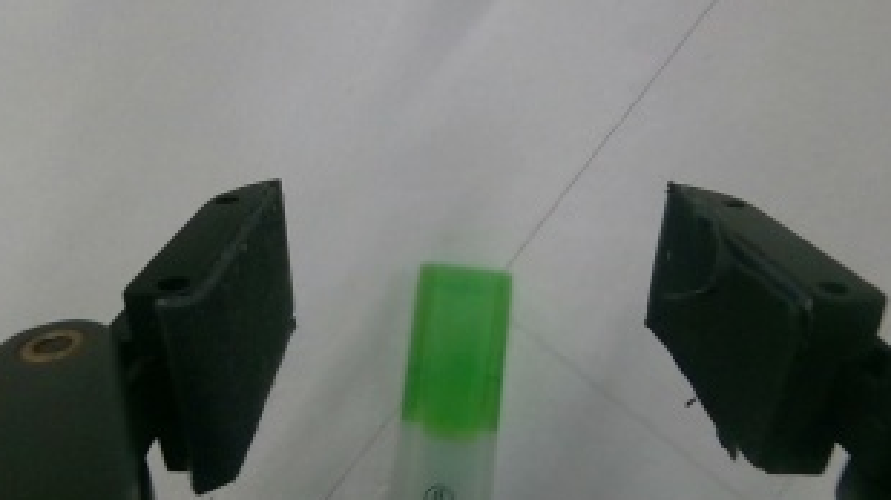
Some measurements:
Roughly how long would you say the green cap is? Approximately 4.1 cm
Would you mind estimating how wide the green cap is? Approximately 2.3 cm
